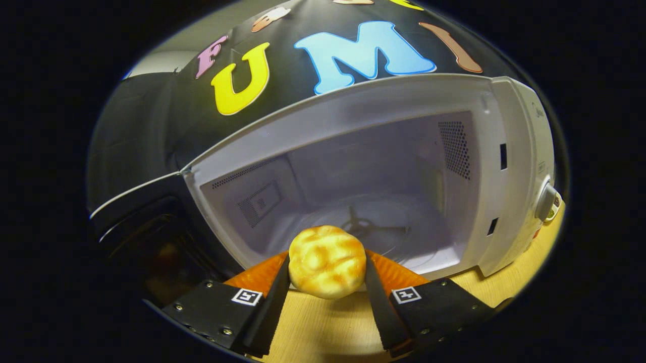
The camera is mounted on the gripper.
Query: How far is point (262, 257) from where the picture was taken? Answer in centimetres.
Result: 20.5 centimetres
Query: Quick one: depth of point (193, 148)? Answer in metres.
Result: 0.548 metres
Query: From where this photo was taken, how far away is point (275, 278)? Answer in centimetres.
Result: 8.8 centimetres
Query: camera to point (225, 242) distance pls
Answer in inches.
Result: 6.4 inches
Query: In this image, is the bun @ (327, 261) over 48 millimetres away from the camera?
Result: yes
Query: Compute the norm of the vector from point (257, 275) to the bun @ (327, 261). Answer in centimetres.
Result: 4.9 centimetres
